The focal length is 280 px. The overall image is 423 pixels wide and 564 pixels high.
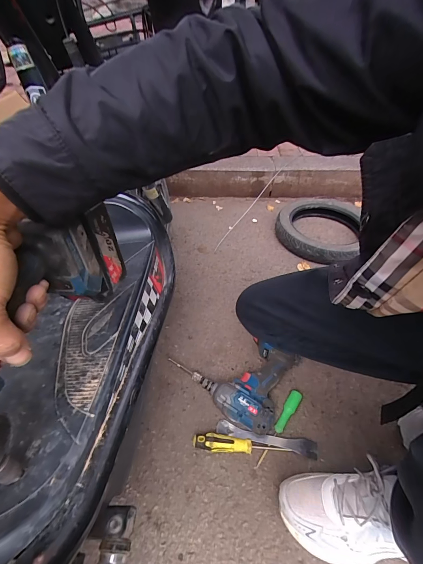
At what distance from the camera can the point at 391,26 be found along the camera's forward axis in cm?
15.6

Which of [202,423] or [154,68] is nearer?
[154,68]

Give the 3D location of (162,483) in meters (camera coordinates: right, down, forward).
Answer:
(-0.089, 0.367, 0.518)

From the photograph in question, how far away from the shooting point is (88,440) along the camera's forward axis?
0.28 meters

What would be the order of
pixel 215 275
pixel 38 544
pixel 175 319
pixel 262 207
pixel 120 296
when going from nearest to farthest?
pixel 38 544 < pixel 120 296 < pixel 175 319 < pixel 215 275 < pixel 262 207

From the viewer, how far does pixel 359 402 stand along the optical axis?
630 mm

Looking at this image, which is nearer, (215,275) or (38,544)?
(38,544)

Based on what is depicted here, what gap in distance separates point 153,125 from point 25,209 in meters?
0.11

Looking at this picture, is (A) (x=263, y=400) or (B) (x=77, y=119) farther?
(A) (x=263, y=400)

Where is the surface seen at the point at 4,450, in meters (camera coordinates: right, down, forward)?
(-0.207, 0.168, 0.284)

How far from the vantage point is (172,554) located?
17.86 inches

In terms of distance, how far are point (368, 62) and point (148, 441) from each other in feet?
2.09

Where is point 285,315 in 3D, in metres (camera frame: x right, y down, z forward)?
(0.136, 0.063, 0.527)

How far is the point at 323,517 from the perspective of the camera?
0.44 metres

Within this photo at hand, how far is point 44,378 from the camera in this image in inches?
13.75

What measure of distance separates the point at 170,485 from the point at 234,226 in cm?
85.3

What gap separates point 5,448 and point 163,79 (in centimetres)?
36.4

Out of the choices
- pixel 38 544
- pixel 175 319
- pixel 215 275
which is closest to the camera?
pixel 38 544

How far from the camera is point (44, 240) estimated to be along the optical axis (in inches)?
9.94

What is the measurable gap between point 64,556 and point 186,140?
1.087ft

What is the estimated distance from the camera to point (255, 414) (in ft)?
1.80

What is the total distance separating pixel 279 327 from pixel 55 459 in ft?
1.30

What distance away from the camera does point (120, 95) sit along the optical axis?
0.627 feet
